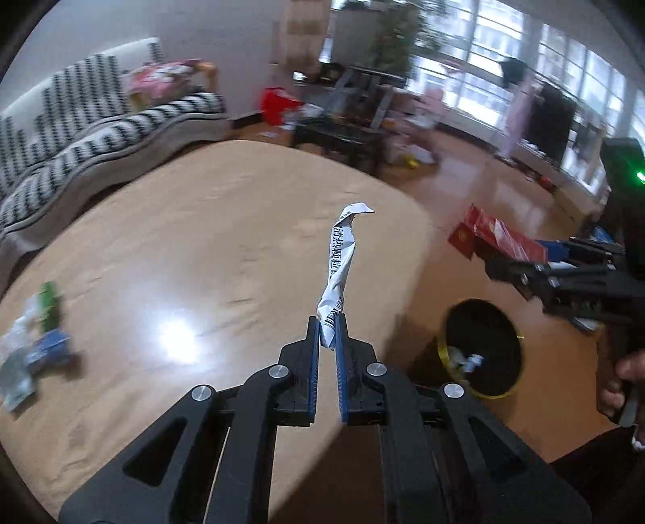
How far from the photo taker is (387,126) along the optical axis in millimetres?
1336

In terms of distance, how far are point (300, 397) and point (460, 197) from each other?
164.3cm

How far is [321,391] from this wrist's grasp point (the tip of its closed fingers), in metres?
0.084

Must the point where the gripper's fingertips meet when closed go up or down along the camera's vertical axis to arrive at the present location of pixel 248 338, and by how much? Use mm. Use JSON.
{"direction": "down", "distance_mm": 32}

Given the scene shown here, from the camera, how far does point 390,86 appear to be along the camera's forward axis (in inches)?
41.74

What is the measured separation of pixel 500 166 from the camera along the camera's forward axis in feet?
6.963

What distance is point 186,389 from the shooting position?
163mm

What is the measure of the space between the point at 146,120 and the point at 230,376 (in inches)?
37.80

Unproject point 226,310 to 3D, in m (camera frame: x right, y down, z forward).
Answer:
(-0.091, 0.046, 0.220)

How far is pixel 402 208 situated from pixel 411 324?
488mm

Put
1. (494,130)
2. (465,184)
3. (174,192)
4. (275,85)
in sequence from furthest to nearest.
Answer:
(494,130)
(275,85)
(465,184)
(174,192)

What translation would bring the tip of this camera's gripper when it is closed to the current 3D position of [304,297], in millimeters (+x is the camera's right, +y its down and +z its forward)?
(-18, 0, 110)

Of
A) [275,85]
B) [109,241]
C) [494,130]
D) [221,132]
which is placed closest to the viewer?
[109,241]

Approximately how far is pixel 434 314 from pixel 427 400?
0.788 m

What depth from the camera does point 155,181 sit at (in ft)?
1.228

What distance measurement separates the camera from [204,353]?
0.618 ft

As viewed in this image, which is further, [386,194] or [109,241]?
[386,194]

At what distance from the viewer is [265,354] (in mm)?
196

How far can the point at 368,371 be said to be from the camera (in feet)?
0.251

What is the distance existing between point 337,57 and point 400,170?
1.633 meters

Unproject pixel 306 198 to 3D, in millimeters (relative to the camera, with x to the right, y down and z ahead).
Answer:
(-24, -92, 355)

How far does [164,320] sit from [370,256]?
23.5 centimetres

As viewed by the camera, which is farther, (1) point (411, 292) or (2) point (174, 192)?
(2) point (174, 192)

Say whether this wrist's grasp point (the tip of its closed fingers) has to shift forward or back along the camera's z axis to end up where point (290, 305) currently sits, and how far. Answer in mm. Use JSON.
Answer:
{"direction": "forward", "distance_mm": 102}

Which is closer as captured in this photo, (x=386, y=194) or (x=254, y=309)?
(x=254, y=309)

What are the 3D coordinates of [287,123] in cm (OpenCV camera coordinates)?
(-31.3, -121.3, 192.6)

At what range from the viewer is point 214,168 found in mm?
410
